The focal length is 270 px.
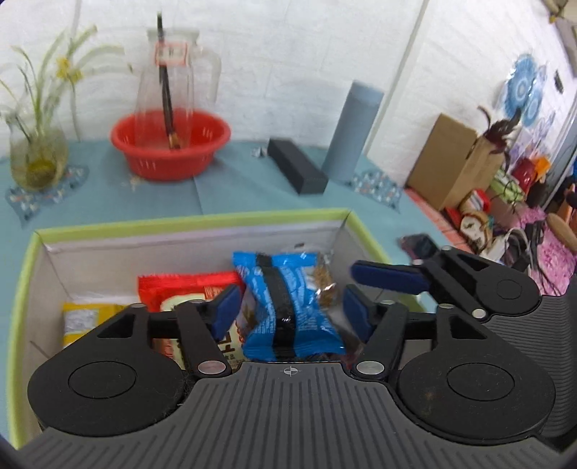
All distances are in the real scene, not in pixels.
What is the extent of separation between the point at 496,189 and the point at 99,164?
1.083 metres

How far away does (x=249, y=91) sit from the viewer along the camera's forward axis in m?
0.455

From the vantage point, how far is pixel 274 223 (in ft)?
0.741

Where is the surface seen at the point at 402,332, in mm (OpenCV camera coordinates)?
(35, 35, 78)

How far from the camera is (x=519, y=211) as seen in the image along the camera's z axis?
0.690m

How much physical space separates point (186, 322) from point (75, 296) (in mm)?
190

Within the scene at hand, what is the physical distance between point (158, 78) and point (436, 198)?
2.435 ft

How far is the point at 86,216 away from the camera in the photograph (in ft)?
0.867

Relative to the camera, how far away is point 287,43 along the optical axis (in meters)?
0.411

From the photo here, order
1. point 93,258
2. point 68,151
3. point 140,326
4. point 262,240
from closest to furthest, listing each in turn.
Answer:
1. point 140,326
2. point 93,258
3. point 262,240
4. point 68,151

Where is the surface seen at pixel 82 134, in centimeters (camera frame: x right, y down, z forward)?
(-39.9, -17.2, 36.5)

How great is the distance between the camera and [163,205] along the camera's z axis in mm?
322

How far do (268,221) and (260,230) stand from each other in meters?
0.010

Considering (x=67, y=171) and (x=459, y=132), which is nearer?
(x=67, y=171)

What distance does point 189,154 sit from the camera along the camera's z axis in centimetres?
31.7

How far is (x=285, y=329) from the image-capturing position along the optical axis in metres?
0.164

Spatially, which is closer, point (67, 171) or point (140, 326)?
point (140, 326)

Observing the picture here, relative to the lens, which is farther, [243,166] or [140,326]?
[243,166]

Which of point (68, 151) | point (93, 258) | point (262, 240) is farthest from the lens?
point (68, 151)

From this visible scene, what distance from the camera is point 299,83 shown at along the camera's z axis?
1.571 feet

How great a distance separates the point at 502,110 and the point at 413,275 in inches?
41.34

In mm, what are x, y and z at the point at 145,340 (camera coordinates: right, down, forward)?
(-45, 34, 67)

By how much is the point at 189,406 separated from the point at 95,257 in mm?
181
